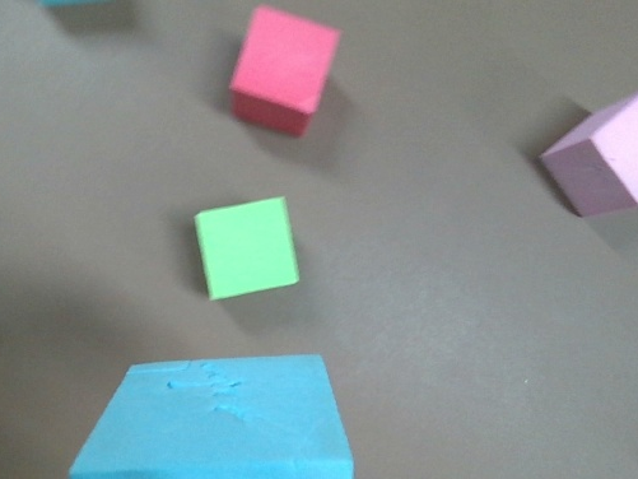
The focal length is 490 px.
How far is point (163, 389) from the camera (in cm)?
14.1
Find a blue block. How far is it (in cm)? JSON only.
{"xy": [212, 471], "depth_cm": 10.4}
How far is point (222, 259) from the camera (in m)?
0.34
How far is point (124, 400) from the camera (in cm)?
13.4
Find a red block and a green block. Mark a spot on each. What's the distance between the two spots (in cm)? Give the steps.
Red block: at (288, 50), depth: about 33.7 cm
Green block: at (246, 238), depth: about 34.0 cm
Difference across the image: about 13.3 cm
Depth difference = 34.0 - 33.7 = 0.3 cm
Straight-line distance = sqrt(difference across the image^2 + depth difference^2) = sqrt(13.3^2 + 0.3^2) = 13.3 cm
